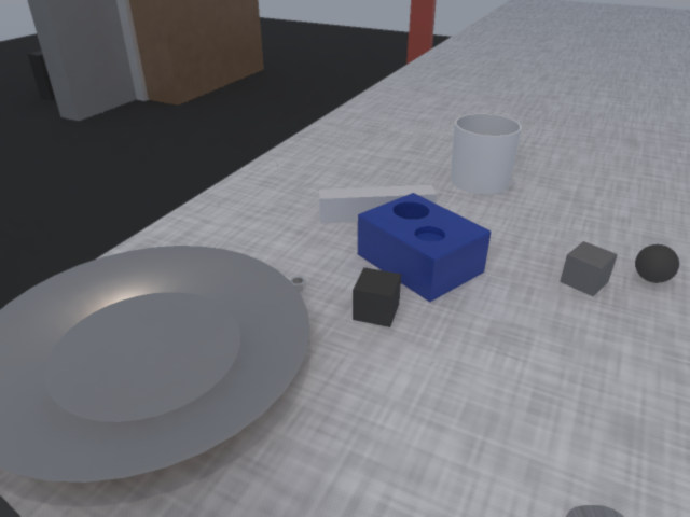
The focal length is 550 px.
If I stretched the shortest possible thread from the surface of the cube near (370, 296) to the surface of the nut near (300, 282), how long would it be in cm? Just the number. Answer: 3.9
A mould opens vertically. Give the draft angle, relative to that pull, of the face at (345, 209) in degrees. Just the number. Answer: 0
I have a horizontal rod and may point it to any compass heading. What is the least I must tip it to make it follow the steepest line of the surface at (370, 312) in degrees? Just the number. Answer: 90
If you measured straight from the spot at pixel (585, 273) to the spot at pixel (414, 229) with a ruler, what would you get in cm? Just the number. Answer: 11.2
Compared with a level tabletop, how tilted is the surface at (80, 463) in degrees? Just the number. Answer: 11
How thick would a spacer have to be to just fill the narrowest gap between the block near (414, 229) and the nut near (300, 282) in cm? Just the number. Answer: 5.1
